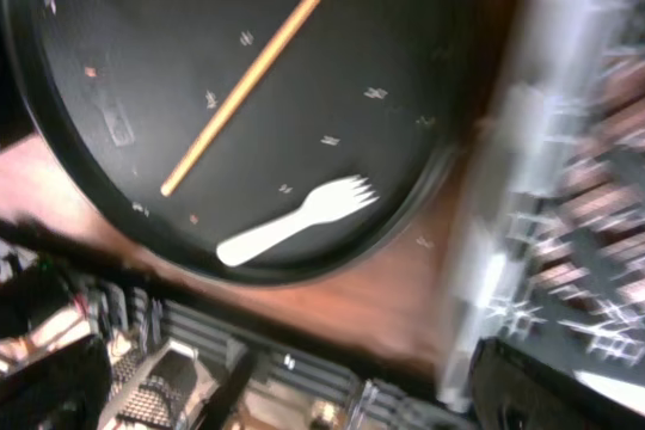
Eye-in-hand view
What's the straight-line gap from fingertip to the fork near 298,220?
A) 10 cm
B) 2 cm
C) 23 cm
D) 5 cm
C)
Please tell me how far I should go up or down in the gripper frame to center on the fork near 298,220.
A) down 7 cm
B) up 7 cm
A)
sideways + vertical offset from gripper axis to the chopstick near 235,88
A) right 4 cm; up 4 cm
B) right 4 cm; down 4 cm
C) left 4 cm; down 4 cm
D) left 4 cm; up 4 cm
D)
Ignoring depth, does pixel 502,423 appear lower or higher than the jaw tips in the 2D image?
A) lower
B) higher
A)
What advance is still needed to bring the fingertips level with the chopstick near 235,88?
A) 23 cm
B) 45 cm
A)
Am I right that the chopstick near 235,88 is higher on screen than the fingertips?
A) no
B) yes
B)
